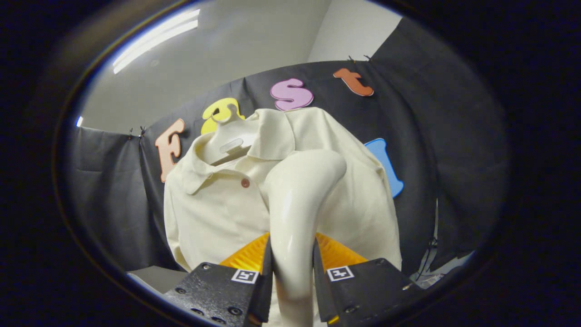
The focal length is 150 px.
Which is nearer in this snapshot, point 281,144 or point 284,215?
point 284,215

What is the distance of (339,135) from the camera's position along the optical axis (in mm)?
249

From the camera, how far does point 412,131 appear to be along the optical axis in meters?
0.554

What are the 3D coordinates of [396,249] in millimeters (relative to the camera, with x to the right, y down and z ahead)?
(176, 157, 173)

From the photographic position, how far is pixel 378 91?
0.629 m

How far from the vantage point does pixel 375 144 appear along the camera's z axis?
58.7 centimetres

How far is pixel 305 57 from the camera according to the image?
1.530 metres

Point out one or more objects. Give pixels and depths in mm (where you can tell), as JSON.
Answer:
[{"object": "garment steamer", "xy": [297, 204], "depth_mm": 111}, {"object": "cream collared shirt", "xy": [214, 213], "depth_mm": 206}, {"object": "ceiling light", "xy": [156, 39]}, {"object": "black cloth wall", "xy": [113, 191]}, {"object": "white hanger", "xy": [228, 136]}]

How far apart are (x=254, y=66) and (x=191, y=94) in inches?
35.59

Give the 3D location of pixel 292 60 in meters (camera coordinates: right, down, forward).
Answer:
(-0.018, -1.730, 1.515)

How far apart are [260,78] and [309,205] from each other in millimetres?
861

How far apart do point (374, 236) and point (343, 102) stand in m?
0.664

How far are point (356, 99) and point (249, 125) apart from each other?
24.56 inches

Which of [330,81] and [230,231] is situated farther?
[330,81]

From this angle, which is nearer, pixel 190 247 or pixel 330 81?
pixel 190 247

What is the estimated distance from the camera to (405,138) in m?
0.561

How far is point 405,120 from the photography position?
568 mm

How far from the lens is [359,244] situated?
0.189 metres
